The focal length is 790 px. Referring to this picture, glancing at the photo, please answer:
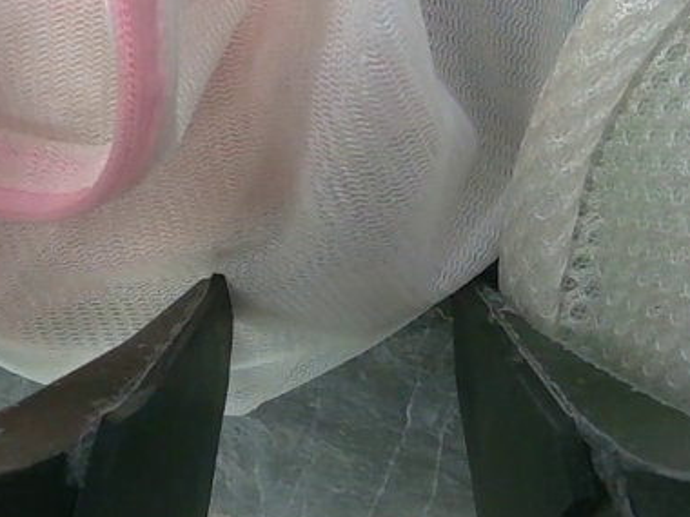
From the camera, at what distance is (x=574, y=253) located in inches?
4.77

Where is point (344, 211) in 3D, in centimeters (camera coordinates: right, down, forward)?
(0.0, -0.8, 13.1)

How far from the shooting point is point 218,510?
6.73 inches

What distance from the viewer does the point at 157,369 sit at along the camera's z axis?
9.9 cm

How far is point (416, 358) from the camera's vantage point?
0.16 metres

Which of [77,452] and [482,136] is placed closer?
[77,452]

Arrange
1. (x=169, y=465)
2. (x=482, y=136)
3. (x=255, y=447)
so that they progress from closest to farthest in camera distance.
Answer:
(x=169, y=465) < (x=482, y=136) < (x=255, y=447)

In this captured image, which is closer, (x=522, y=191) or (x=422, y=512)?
(x=522, y=191)

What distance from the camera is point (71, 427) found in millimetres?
81

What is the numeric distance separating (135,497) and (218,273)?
62 mm

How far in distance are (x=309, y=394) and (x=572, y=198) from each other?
72mm

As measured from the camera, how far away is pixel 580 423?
0.266ft

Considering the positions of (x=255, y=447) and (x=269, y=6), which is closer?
(x=269, y=6)

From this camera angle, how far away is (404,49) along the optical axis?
4.68 inches

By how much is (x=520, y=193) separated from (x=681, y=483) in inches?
3.27

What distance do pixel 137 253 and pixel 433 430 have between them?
67 mm

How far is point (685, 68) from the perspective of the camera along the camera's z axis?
104 mm

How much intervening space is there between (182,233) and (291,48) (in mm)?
39

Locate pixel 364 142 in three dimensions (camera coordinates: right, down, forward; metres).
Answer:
(0.003, -0.019, 0.125)

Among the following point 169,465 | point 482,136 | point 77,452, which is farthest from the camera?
point 482,136

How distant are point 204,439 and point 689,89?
0.282 feet

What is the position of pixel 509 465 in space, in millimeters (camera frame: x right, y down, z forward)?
(20, 25, 99)

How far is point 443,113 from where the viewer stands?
0.13 metres
